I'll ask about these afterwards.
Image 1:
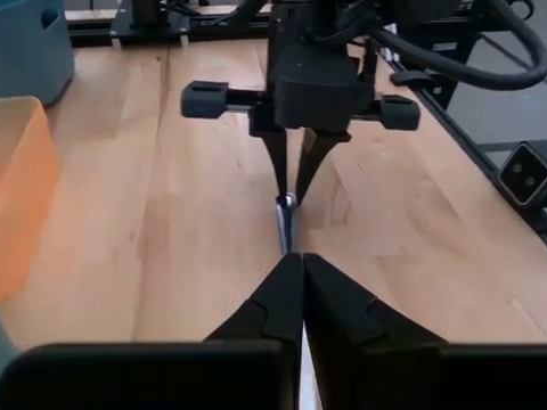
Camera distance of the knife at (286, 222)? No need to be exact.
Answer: Approx. 0.32 metres
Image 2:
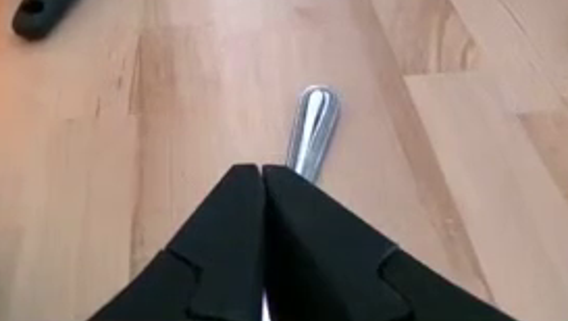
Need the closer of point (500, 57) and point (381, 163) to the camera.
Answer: Point (381, 163)
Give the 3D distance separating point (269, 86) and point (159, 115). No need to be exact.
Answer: Approx. 0.06 metres
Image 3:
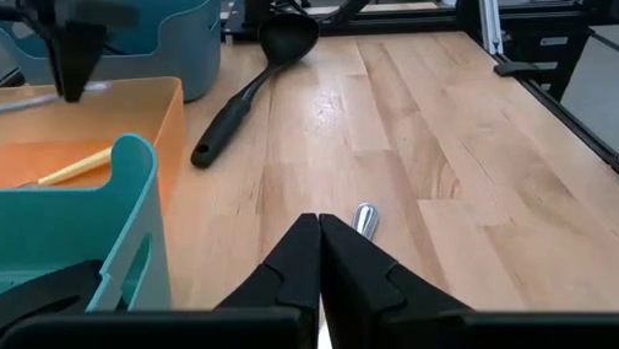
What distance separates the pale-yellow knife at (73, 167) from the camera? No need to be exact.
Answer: Approx. 0.39 metres
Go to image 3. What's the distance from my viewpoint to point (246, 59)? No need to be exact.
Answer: Approx. 0.63 metres
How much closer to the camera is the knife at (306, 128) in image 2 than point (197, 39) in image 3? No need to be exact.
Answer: 0.15 metres
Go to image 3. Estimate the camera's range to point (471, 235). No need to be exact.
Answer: Approx. 0.33 metres
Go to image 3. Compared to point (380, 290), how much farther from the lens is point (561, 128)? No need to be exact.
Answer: Approx. 0.39 metres
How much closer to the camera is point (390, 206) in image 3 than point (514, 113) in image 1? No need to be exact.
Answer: 1.91 metres
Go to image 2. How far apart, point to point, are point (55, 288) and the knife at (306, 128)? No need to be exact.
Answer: Approx. 0.14 metres
